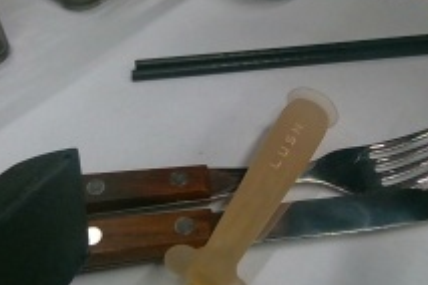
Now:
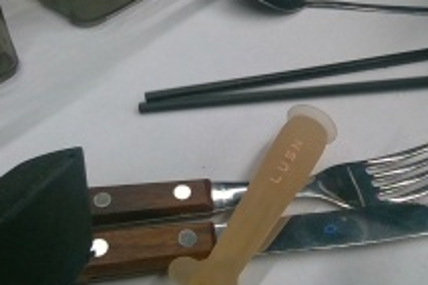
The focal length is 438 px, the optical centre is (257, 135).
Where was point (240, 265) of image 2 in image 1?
[238, 254]
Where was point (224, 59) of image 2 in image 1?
[221, 43]
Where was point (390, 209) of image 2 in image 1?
[394, 195]
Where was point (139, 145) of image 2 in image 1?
[135, 131]
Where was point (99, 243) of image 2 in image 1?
[93, 232]
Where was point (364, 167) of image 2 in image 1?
[367, 152]
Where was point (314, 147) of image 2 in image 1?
[314, 131]
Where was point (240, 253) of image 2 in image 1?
[238, 242]
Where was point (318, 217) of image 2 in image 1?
[319, 204]
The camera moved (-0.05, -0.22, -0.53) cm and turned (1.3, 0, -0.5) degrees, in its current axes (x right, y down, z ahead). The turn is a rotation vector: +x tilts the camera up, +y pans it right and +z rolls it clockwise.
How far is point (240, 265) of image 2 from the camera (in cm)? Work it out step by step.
In image 1: (238, 254)
Lens distortion: small
Corrected for the turn = (238, 254) rotated by (-1.3, 0, 0.5) degrees = (237, 265)
Parallax in x = 237 - 240 = -3 px, too small to triangulate
Depth by eye ~ 13.4 cm
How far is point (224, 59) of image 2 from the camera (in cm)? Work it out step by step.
In image 1: (221, 43)
Lens distortion: small
Corrected for the turn = (221, 43) rotated by (-1.3, 0, 0.5) degrees = (222, 53)
Parallax in y = 53 - 59 = -6 px, too small to triangulate
Depth by eye ~ 22.0 cm
